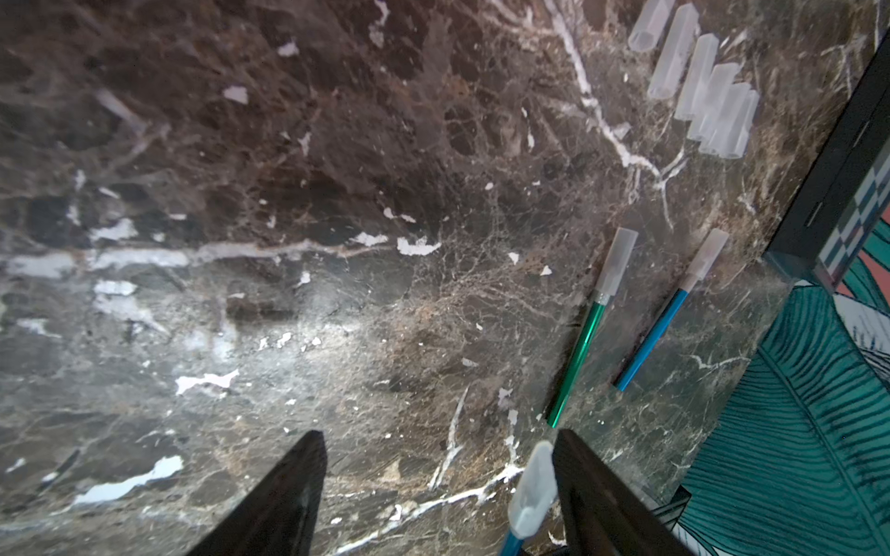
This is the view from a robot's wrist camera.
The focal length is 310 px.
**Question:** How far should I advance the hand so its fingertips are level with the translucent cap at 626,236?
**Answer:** 12.1 cm

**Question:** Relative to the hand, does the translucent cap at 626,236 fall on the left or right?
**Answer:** Right

